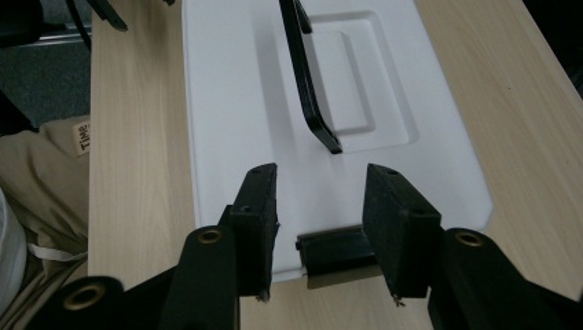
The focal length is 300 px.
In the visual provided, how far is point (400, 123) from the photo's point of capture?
19.9 cm

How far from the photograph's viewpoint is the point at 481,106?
1.217ft

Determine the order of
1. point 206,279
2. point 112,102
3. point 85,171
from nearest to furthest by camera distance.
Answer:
point 206,279, point 112,102, point 85,171

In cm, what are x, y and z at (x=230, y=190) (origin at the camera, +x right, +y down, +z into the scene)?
(-3.5, 1.4, 17.3)

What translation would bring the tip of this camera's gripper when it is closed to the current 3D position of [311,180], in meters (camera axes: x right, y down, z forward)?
(0.003, 0.001, 0.064)

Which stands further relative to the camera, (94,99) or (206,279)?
(94,99)

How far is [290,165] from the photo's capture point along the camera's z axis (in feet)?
0.587

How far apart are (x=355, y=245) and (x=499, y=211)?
0.253 m

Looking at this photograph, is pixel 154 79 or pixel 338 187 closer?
pixel 338 187

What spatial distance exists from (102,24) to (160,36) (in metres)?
0.080

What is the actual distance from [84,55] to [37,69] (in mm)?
167

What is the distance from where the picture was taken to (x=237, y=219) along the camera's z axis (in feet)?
0.242

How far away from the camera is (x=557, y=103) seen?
14.81 inches

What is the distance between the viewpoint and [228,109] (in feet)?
0.622

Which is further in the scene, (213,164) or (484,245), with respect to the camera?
(213,164)

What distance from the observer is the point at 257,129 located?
0.186 metres

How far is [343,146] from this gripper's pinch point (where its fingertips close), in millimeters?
82

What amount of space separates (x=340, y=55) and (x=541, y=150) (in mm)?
305

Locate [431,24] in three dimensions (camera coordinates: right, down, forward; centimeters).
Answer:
(19.6, -19.8, 41.3)

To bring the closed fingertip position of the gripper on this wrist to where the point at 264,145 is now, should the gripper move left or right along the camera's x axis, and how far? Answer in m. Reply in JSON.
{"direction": "left", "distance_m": 0.025}

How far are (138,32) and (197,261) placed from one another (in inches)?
16.46

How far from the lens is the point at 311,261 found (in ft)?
0.533

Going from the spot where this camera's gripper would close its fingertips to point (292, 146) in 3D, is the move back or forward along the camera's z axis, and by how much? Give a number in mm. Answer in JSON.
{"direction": "forward", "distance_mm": 71}

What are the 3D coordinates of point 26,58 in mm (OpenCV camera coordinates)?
(-994, -406, 1119)

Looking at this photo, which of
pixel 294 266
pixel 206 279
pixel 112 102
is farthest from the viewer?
pixel 112 102

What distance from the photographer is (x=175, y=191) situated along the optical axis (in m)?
0.318

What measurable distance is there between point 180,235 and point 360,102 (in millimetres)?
221
